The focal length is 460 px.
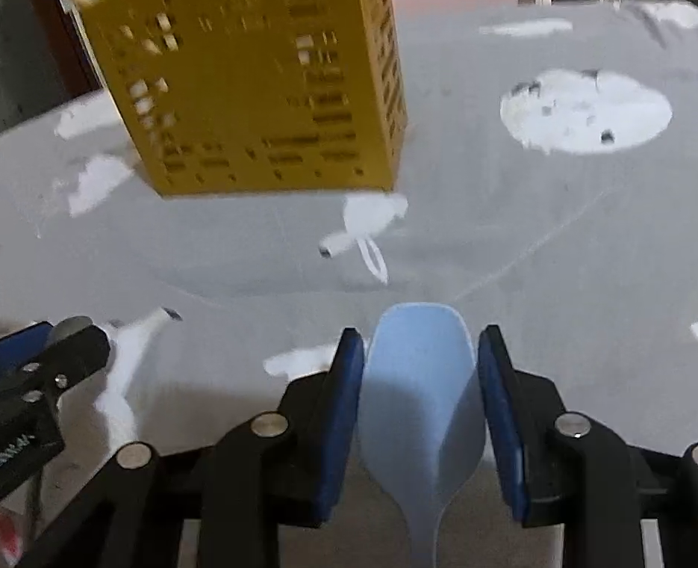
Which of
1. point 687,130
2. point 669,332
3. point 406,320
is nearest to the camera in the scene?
point 406,320

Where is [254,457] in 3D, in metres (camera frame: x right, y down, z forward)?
(-0.016, 0.028, 0.070)

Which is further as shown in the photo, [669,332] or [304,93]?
[304,93]

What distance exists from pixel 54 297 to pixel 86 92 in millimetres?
1510

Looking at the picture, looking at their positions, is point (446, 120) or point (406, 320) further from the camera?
point (446, 120)

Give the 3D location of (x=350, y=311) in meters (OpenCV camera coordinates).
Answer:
(0.000, 0.011, 0.188)

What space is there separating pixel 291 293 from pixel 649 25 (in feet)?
1.232

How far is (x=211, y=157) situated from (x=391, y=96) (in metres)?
0.103

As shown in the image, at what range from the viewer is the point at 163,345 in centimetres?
19.6

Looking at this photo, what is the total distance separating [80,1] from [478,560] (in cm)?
28.9

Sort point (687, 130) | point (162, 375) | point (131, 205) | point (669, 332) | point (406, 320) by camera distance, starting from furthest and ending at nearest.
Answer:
point (131, 205) → point (687, 130) → point (162, 375) → point (669, 332) → point (406, 320)

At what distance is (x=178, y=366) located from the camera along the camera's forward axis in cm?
18.8

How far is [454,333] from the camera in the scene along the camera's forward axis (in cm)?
11.6

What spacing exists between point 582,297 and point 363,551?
0.408 feet

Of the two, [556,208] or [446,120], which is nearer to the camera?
[556,208]

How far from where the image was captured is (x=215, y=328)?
0.644 feet

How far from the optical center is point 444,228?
20.4 centimetres

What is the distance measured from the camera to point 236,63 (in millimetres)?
190

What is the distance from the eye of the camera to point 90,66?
129.4cm

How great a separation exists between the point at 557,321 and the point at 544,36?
0.862ft

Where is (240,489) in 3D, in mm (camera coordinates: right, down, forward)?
(-17, 31, 63)

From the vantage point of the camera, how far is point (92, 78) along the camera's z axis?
1323mm

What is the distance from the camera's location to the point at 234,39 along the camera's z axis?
0.180 metres
